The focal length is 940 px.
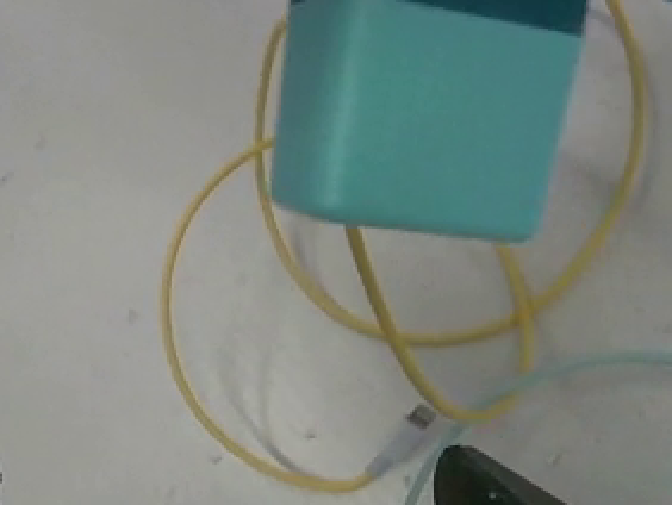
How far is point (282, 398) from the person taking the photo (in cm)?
31.7

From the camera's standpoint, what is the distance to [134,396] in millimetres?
340

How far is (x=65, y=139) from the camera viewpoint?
384mm

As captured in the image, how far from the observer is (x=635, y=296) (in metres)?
0.284

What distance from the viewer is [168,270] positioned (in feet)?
1.140

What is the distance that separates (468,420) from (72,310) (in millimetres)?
162

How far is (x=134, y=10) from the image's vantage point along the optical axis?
386 millimetres

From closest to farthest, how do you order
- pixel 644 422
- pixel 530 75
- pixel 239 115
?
pixel 530 75 < pixel 644 422 < pixel 239 115

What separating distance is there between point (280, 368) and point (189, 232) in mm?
65

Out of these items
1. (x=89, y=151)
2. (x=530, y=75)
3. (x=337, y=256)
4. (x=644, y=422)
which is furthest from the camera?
(x=89, y=151)

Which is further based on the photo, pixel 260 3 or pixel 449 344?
pixel 260 3

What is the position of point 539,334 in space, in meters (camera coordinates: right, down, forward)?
(0.061, 0.025, 0.291)

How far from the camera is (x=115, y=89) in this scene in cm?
38.0

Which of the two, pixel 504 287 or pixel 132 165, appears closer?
pixel 504 287

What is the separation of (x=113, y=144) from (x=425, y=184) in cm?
25.6

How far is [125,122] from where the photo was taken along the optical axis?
0.374 m

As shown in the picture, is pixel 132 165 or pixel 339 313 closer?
pixel 339 313

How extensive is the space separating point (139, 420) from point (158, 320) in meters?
0.038

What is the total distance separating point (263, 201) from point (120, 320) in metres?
0.072

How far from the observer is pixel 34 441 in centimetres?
35.2

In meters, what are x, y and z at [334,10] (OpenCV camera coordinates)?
(-0.001, -0.033, 0.134)

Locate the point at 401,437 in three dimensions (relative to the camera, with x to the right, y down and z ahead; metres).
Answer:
(0.020, 0.059, 0.298)
